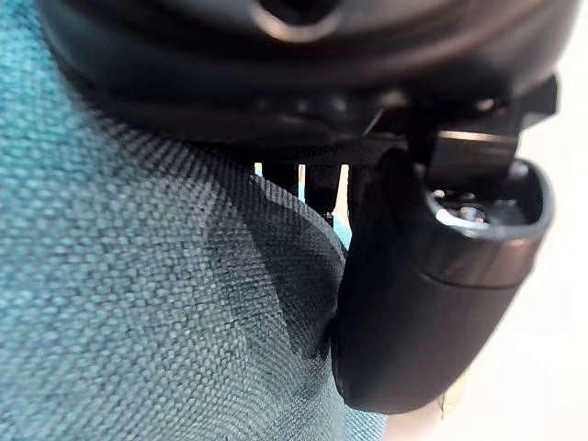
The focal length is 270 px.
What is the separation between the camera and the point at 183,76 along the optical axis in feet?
0.15

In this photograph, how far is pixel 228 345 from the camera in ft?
0.21

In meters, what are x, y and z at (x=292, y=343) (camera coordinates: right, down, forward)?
(-0.004, 0.030, 0.076)

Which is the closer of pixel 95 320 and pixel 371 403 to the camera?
pixel 95 320

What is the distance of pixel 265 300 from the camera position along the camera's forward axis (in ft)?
0.23

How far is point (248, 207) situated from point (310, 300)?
0.108ft

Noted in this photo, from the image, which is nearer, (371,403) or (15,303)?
(15,303)

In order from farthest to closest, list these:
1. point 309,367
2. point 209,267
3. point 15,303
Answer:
point 309,367 > point 209,267 > point 15,303

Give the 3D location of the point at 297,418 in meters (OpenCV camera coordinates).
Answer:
(-0.003, 0.057, 0.085)

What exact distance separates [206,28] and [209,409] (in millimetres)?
72

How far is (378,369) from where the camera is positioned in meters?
0.07

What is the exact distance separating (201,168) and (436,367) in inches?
2.76

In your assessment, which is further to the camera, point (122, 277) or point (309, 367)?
point (309, 367)

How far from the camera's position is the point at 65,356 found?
0.145 feet

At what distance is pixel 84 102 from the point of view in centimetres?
4.8

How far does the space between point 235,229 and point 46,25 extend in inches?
1.82

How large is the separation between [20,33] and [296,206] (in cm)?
6.1

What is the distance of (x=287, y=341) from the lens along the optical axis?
7.5 centimetres

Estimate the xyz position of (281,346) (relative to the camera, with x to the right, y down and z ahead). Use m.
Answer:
(-0.007, 0.030, 0.074)

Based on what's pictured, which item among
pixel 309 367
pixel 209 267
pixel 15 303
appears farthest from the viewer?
pixel 309 367

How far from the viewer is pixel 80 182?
0.154 ft

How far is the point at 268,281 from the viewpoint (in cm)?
7.0

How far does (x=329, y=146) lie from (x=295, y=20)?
29 mm
